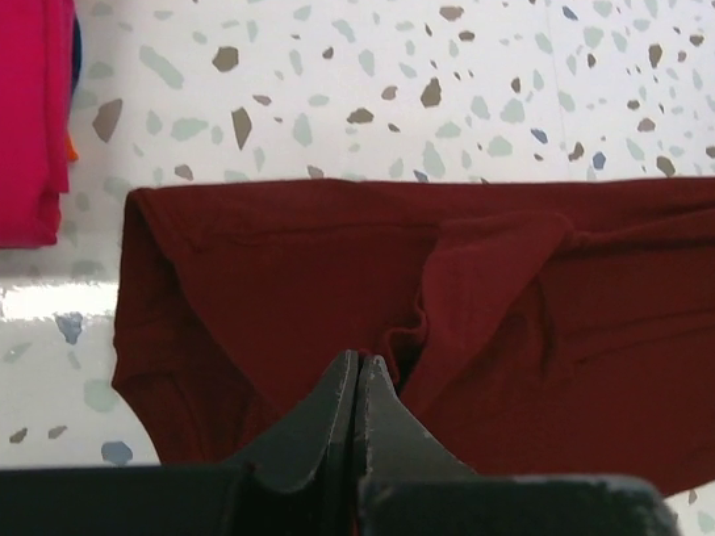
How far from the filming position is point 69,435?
10.64 inches

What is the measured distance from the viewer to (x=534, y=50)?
1.303 ft

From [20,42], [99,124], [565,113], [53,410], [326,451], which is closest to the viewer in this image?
[326,451]

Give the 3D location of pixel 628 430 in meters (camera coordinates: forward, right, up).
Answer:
(0.362, 0.201, -0.120)

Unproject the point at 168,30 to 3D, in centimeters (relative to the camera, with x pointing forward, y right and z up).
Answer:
(32.0, -11.5, 14.4)

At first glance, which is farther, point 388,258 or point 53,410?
point 388,258

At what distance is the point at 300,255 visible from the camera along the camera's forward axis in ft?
1.020

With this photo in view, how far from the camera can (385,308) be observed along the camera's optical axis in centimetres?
32.4

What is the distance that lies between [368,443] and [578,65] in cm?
42.0

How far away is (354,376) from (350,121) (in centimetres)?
25.5

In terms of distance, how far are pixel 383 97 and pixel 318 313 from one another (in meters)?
0.155

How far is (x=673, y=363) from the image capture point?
1.255 ft

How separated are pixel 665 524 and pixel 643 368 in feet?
1.318

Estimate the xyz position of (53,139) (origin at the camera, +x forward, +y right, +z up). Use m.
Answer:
(0.229, -0.131, 0.055)

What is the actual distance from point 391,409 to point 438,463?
2.5 cm

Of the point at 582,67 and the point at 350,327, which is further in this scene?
the point at 582,67

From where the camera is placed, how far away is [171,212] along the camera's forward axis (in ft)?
0.964

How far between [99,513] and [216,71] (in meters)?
0.330

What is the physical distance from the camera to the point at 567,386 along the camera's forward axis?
35.3 cm

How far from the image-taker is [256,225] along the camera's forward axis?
303 mm

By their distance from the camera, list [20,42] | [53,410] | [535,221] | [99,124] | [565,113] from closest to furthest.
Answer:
[20,42] < [53,410] < [99,124] < [535,221] < [565,113]

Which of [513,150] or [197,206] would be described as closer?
[197,206]

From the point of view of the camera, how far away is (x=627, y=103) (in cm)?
41.7
